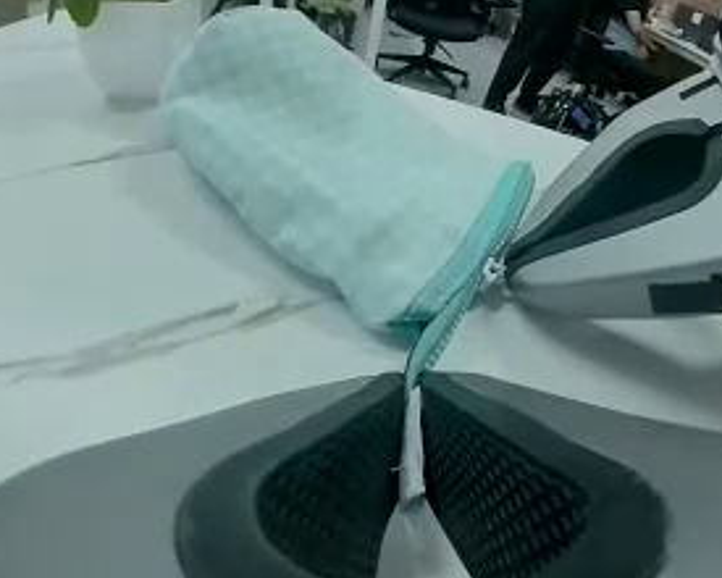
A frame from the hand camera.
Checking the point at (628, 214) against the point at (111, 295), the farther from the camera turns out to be the point at (111, 295).
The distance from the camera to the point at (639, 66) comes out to 1721 mm.
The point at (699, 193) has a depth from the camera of 92 mm.
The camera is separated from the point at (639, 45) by 1710 mm.
